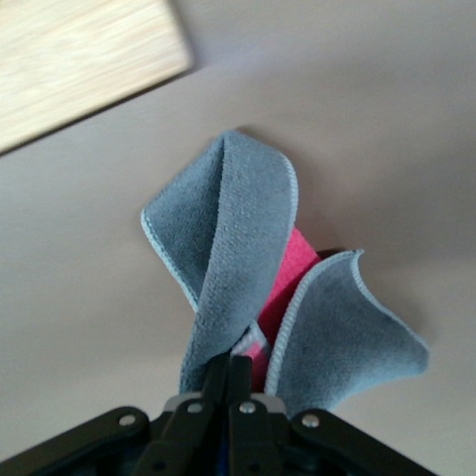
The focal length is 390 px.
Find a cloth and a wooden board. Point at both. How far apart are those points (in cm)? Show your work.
Cloth: pixel (219, 225), depth ≈ 17.6 cm
Wooden board: pixel (41, 63), depth ≈ 18.9 cm
Difference in the image plane ≈ 12.1 cm
Depth difference = 18.9 − 17.6 = 1.3 cm
Distance = √(difference in the image plane² + depth difference²) = √(12.1² + 1.3²) = 12.2 cm
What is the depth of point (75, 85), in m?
0.194
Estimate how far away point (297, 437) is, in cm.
10.5
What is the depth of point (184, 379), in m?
0.149
